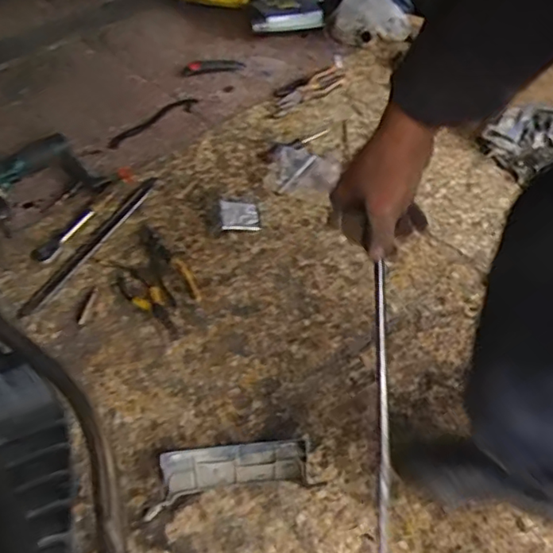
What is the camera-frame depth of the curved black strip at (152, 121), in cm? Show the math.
Edges: (107, 145), (199, 100)
Real size parallel to the image plane ≈ 23.7 cm
Apparent size = √((199 - 107)² + (145 - 100)²) = 102 px
Focal length ≈ 550 px
Distance = focal length × real size / apparent size = 550 × 23.7 / 102 = 127.8 cm
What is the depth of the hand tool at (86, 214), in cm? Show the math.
Edges: (36, 261), (129, 169)
Real size parallel to the image plane ≈ 25.2 cm
Apparent size = √((129 - 36)² + (261 - 169)²) = 131 px
Distance = focal length × real size / apparent size = 550 × 25.2 / 131 = 105.8 cm
